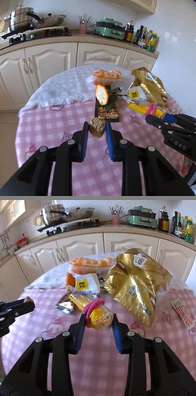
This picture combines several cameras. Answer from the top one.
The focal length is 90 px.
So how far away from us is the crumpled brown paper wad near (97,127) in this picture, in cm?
11 cm
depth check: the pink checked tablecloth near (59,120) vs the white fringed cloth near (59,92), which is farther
the white fringed cloth
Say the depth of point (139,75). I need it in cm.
25 cm
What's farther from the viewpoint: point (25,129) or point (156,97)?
point (156,97)
